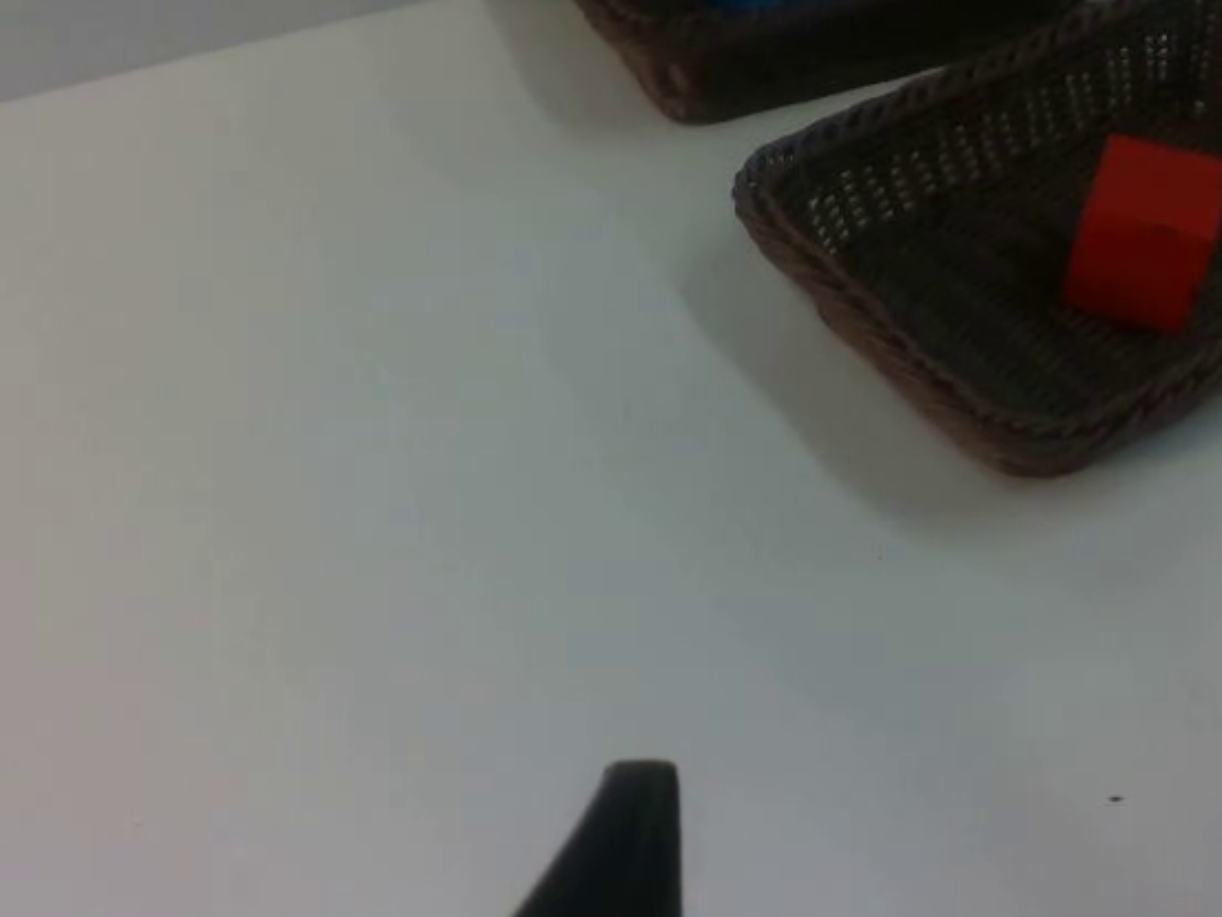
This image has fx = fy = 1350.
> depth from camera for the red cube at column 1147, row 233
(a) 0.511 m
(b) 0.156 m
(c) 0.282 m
(a) 0.511 m
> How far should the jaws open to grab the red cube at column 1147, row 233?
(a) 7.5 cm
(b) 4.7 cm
(b) 4.7 cm
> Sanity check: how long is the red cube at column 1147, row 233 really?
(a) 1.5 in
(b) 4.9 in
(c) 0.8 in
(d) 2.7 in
(d) 2.7 in
